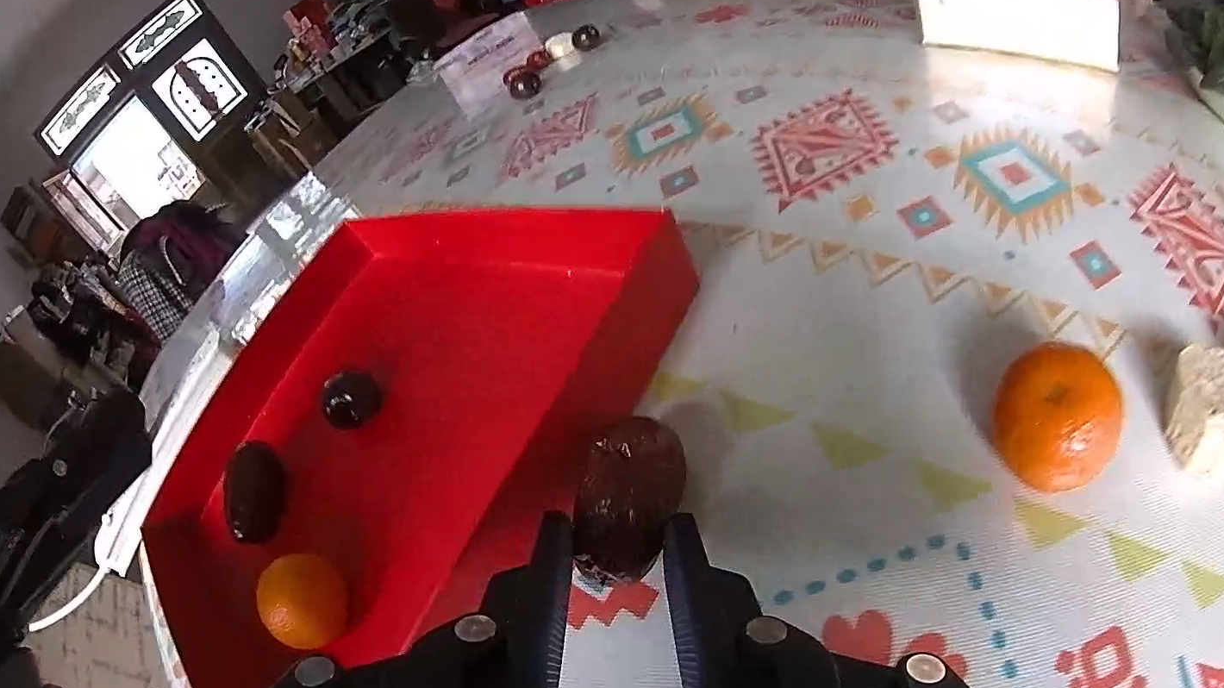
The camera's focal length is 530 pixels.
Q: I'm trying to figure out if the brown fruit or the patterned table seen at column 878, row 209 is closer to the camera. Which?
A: The brown fruit
